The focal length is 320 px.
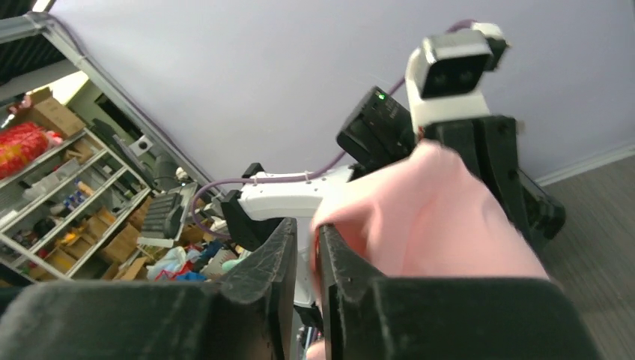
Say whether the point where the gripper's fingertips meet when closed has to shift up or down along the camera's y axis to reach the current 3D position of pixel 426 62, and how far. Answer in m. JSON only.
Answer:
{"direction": "up", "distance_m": 0.101}

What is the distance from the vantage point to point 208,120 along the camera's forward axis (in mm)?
856

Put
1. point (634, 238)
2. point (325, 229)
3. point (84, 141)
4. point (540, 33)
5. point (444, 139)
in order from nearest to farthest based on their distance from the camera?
point (325, 229), point (444, 139), point (634, 238), point (540, 33), point (84, 141)

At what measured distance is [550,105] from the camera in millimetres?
688

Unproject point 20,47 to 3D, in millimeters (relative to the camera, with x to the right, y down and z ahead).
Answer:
(-2643, -1230, 2896)

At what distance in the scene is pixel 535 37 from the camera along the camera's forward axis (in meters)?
0.617

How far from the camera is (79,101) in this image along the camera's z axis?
368.7 centimetres

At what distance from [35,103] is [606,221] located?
4366 mm

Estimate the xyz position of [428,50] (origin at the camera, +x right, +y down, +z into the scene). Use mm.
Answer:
(78, -90, 219)

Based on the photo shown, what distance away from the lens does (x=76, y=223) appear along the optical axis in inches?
128.72

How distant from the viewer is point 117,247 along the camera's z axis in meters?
3.374

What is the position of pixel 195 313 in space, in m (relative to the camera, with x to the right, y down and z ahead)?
(-0.012, 0.014, 0.034)

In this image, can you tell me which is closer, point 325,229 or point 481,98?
point 325,229

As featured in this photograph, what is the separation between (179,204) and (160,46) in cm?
43.2

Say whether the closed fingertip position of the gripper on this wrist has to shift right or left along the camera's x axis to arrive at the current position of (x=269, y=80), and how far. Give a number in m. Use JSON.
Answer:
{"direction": "left", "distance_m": 0.100}

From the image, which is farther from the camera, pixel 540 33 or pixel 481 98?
pixel 540 33

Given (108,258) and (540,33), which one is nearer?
(540,33)

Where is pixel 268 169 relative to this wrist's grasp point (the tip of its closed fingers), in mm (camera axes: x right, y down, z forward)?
(-125, -60, 773)

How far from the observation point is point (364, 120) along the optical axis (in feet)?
1.008

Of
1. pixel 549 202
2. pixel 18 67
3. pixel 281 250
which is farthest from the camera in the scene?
pixel 18 67

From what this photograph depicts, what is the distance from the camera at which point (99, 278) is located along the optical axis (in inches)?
128.95

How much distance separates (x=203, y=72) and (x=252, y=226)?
0.470m

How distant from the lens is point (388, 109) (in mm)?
311

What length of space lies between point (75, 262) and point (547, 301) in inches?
153.82

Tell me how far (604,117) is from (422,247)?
79.4cm

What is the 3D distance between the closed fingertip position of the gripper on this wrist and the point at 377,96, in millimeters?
202

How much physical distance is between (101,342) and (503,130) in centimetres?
25.1
